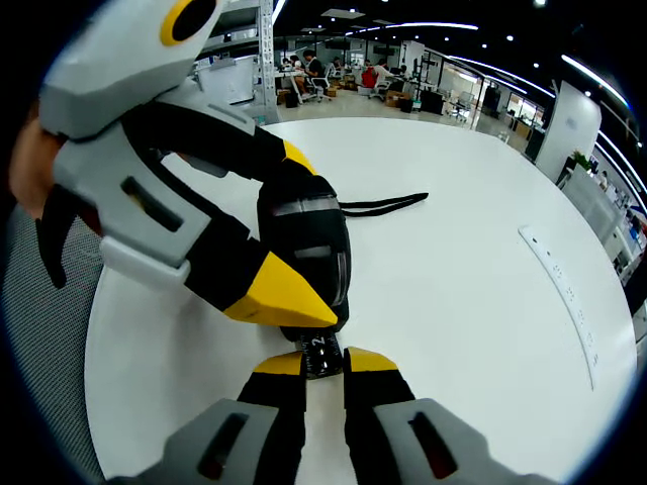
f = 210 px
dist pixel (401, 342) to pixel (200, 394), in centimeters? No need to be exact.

15

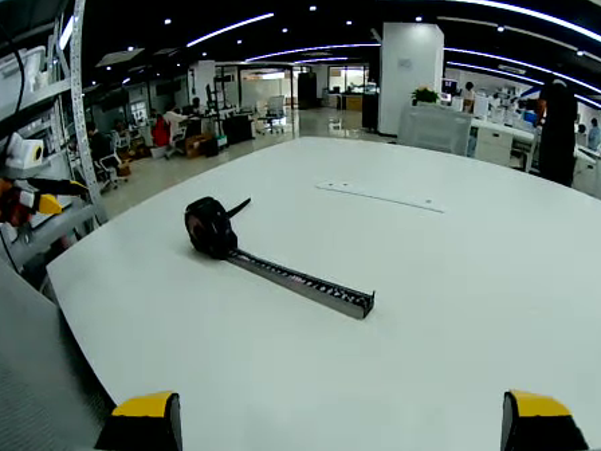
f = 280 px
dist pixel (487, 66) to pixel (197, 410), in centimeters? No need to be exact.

743

